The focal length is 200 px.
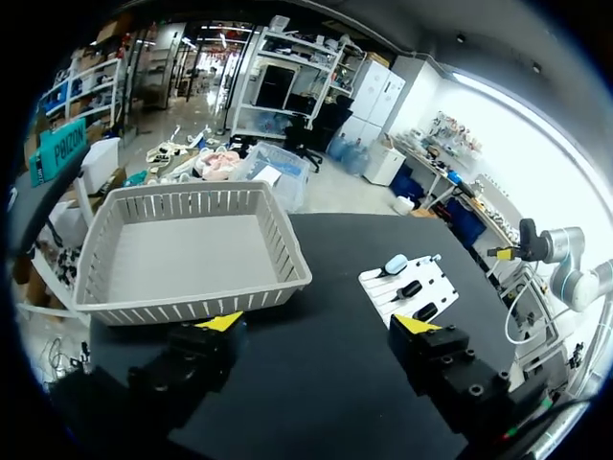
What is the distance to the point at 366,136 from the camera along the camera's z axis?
3.224 metres

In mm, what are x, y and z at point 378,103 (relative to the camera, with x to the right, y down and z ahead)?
(990, -2362, 2759)

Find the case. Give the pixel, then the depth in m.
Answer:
(395, 264), 0.385 m

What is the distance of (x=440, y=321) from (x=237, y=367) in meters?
0.421

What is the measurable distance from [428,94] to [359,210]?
9.822ft

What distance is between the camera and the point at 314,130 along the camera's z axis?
2606 mm

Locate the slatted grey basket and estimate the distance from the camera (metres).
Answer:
(192,253), 0.301 metres

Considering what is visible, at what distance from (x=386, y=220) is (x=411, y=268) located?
0.200m

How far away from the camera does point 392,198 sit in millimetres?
2857

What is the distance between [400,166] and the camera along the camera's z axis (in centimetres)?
292.0

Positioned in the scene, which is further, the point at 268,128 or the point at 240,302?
the point at 268,128

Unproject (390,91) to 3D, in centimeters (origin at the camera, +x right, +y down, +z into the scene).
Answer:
(119.6, -257.9, 262.1)

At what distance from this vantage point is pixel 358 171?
2.915 meters

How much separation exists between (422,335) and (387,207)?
8.815ft

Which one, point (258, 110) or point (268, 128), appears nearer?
point (258, 110)

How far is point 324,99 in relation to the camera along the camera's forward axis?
2.538 m

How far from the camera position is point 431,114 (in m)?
2.869

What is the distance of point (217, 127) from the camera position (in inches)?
105.86
